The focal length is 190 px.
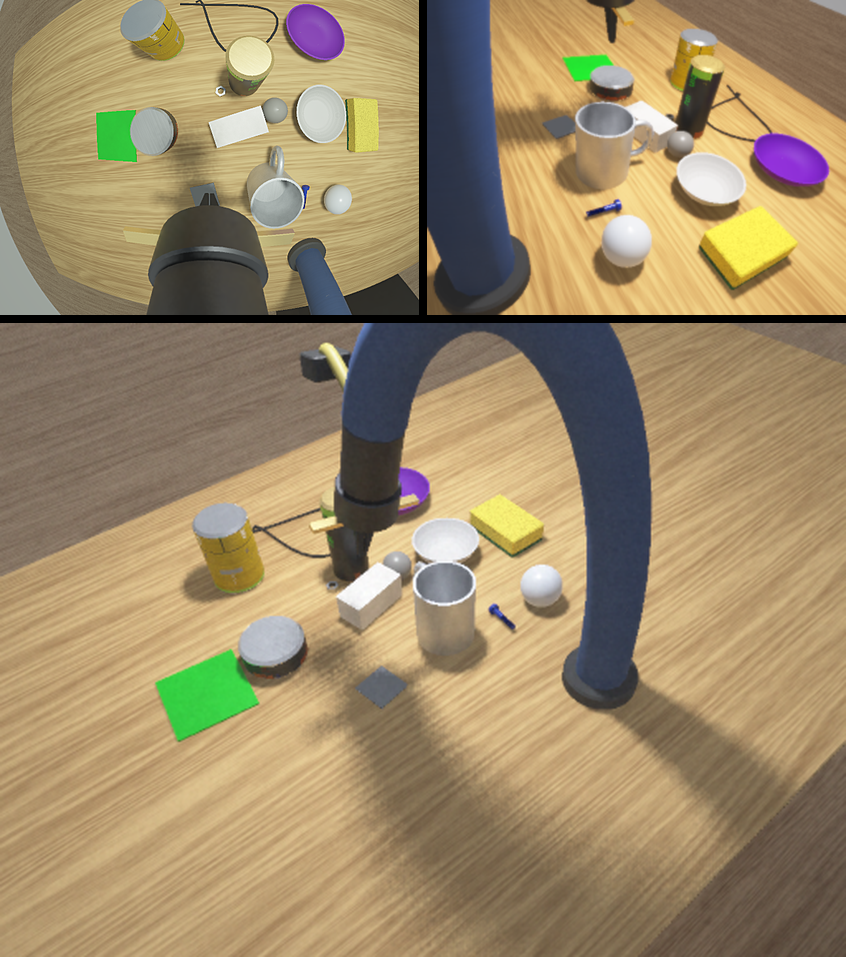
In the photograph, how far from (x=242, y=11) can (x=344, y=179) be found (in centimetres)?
38.5

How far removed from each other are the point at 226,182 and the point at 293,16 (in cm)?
33.9

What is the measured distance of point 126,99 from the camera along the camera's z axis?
13.21 inches

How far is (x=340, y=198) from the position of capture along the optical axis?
0.265 meters

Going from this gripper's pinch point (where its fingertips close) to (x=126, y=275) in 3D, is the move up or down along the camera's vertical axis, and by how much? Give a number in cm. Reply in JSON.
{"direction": "down", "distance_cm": 30.9}

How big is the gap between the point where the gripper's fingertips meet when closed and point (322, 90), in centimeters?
26.0

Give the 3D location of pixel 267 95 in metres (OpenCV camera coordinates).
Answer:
(0.100, -0.107, 0.301)

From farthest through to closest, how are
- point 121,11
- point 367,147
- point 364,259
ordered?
point 364,259 → point 121,11 → point 367,147

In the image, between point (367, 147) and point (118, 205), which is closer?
point (367, 147)

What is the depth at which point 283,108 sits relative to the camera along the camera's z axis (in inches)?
10.39

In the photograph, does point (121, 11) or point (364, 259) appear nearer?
point (121, 11)

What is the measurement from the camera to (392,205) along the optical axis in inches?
11.69

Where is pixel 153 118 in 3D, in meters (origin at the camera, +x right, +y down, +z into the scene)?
(-0.094, -0.065, 0.299)

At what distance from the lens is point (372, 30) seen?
23.2cm

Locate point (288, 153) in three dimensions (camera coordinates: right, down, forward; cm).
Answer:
(14.0, -0.8, 31.5)

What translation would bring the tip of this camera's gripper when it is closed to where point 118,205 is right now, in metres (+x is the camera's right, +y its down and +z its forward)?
(-0.207, 0.071, 0.202)

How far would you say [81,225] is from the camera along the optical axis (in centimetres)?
42.1

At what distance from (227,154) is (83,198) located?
1.254ft

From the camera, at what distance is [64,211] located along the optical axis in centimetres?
42.4

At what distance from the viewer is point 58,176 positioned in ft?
1.319

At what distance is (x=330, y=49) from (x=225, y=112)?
0.782 ft

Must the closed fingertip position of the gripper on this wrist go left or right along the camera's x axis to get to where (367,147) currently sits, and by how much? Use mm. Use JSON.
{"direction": "right", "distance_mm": 293}

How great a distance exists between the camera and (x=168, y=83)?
0.319 metres

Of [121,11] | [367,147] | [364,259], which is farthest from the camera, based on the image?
[364,259]

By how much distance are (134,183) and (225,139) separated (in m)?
0.215

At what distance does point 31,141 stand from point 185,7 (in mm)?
585
